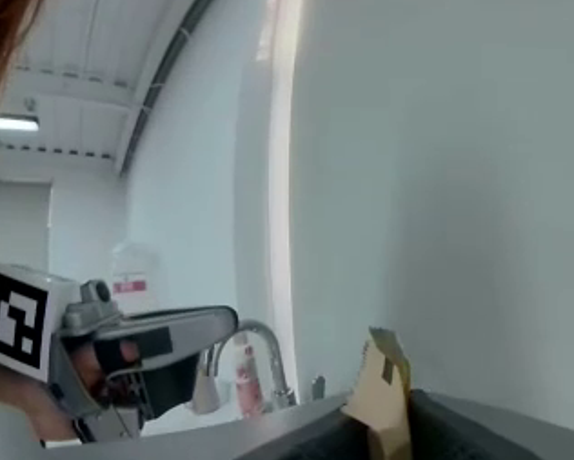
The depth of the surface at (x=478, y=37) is forty-two centimetres.
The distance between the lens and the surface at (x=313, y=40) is eighty-nine centimetres.
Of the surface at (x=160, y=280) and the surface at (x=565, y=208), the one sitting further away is the surface at (x=160, y=280).
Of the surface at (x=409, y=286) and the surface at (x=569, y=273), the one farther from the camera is the surface at (x=409, y=286).
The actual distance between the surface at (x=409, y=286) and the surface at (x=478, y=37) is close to fifty-five centimetres.
